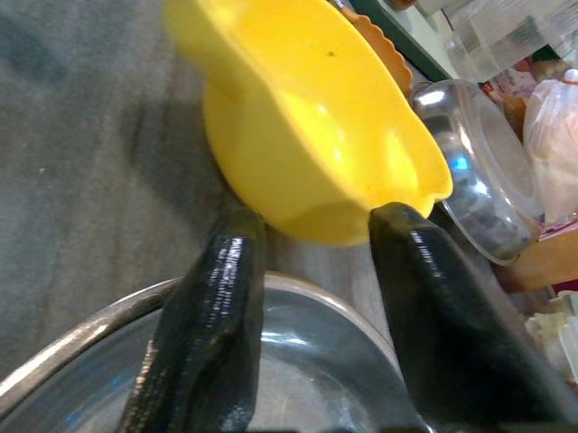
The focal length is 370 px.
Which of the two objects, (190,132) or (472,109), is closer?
(190,132)

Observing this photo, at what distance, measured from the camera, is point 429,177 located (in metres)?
0.189

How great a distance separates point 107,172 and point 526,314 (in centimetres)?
33.9

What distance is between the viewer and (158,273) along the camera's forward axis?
0.111 meters

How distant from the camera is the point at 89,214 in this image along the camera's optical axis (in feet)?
0.348

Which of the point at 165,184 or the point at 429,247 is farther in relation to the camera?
the point at 165,184

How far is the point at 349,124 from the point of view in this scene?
207 millimetres

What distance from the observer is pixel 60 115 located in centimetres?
11.1

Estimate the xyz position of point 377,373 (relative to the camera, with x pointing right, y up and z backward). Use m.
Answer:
(0.034, -0.063, -0.142)

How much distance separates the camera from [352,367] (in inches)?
5.61

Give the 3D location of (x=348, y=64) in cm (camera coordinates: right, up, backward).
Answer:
(3.2, 7.9, -19.6)

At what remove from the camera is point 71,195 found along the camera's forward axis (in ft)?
0.345

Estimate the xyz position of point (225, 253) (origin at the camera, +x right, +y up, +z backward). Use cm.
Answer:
(-1.3, -0.9, -7.6)

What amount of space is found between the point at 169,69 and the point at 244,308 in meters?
0.119

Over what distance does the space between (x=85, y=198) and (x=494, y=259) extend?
0.249 metres

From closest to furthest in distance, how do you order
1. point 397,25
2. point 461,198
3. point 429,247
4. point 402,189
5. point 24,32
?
point 429,247
point 24,32
point 402,189
point 461,198
point 397,25

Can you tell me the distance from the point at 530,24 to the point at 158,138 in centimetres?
52.5

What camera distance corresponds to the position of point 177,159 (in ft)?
0.440

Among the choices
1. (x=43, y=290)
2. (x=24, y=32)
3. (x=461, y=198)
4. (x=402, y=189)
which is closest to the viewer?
(x=43, y=290)

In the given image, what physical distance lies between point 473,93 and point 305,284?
9.31 inches

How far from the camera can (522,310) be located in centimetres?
30.5

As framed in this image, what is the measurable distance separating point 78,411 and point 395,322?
77 millimetres

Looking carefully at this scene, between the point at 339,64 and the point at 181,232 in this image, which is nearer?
the point at 181,232
